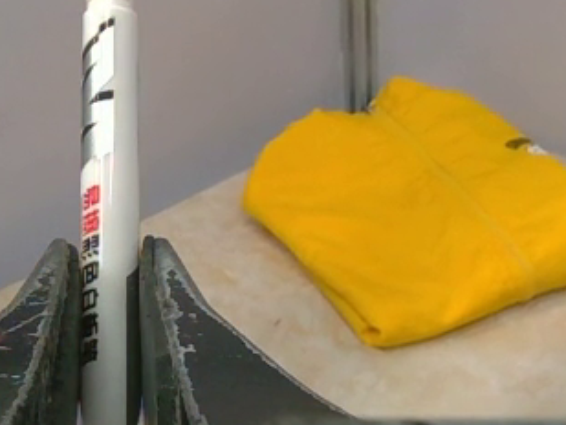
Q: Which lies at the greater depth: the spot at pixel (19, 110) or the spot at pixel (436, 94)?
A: the spot at pixel (436, 94)
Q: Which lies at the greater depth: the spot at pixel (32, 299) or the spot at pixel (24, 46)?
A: the spot at pixel (24, 46)
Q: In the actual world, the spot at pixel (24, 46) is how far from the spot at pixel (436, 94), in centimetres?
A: 41.4 centimetres
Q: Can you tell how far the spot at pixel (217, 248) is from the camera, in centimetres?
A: 75.6 centimetres
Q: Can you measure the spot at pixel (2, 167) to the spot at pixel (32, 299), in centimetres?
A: 66.7 centimetres
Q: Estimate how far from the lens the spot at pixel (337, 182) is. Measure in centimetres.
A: 74.6 centimetres
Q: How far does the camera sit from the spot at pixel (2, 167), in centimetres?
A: 72.9 centimetres
